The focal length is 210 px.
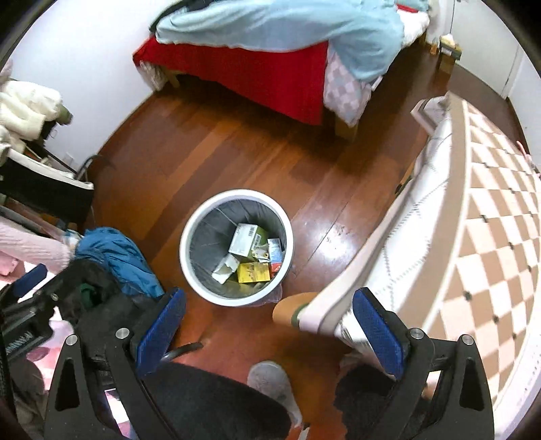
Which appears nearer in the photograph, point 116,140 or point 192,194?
point 192,194

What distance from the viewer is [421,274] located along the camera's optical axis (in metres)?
0.183

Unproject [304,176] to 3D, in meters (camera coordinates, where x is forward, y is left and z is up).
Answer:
(0.746, -0.131, 0.196)

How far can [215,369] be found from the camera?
0.580 meters

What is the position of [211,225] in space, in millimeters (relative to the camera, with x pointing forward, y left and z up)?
(506, 143, 13)

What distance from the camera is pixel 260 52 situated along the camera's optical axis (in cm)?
51.7

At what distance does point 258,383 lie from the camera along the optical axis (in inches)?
19.16

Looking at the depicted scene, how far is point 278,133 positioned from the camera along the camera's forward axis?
840mm

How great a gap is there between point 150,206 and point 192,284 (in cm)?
63.5

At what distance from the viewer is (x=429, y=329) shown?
16.0cm

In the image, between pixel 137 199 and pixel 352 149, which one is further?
pixel 137 199

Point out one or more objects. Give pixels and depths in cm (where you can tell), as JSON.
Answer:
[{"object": "barcode", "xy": [251, 231], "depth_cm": 53.2}, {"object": "small white carton", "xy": [226, 267], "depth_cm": 51.7}, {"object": "grey liner", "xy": [209, 237], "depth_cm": 51.9}, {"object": "flat yellow packet", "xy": [254, 272], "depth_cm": 56.4}, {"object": "pale blue blanket", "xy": [264, 41]}]

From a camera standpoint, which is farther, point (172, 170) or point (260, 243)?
point (172, 170)

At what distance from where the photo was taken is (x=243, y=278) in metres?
0.573

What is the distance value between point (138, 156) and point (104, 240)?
27.26 inches

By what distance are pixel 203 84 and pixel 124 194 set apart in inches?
35.75

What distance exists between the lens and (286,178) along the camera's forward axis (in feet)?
2.491

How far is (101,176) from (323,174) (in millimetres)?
1416
